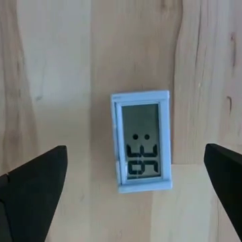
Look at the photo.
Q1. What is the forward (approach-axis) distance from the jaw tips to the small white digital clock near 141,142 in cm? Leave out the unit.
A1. 2.5

